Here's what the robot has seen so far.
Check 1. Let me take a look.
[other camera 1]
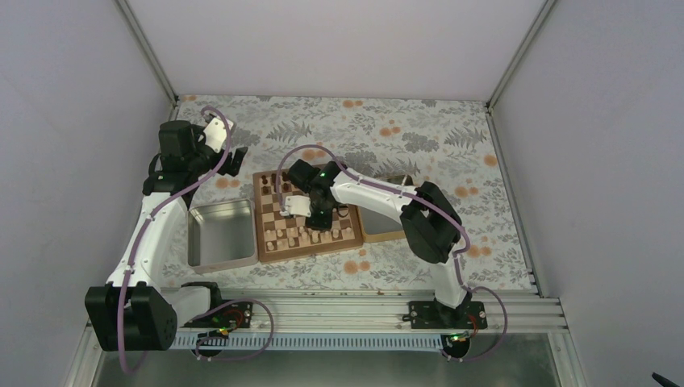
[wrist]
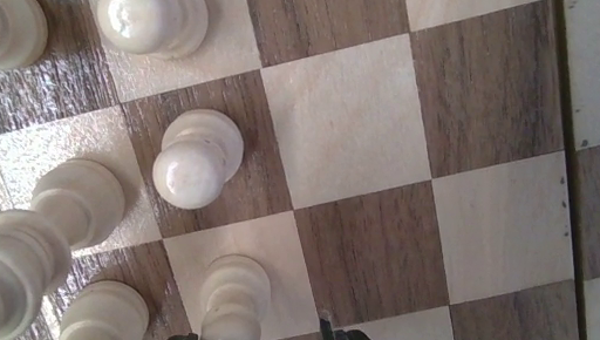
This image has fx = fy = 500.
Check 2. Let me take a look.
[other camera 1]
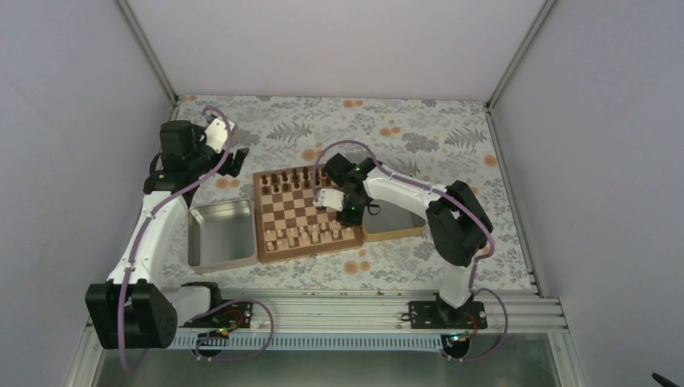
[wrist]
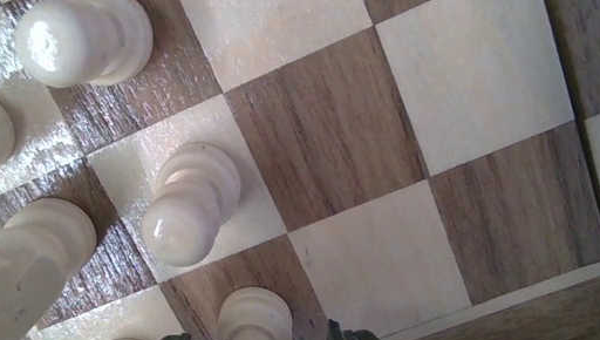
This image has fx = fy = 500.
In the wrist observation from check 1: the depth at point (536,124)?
10.8 cm
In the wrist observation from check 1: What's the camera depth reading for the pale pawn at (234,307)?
9.7 cm
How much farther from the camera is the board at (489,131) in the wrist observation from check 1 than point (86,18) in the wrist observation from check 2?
4.0 cm
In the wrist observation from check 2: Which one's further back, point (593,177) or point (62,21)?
point (593,177)
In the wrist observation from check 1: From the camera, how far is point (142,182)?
10.6 cm
